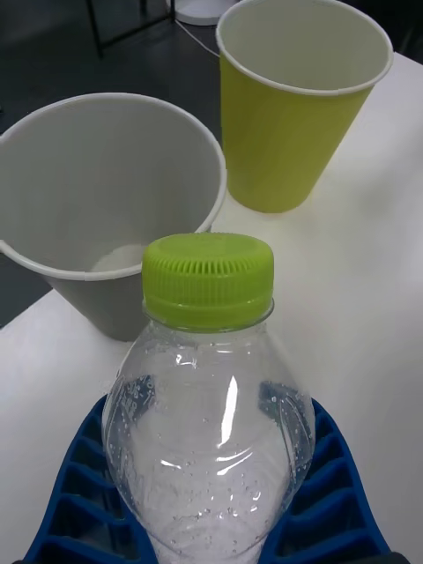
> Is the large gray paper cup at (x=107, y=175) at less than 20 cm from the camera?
No.
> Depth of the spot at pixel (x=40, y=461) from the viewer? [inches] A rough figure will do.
Maybe 15 in.
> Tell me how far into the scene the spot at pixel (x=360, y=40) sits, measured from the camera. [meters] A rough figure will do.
It's 0.44 m away.
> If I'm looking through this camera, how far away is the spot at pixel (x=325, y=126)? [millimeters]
409 mm.
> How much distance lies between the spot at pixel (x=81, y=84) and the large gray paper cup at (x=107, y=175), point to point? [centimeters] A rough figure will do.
~171 cm
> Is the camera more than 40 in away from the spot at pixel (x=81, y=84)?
Yes.
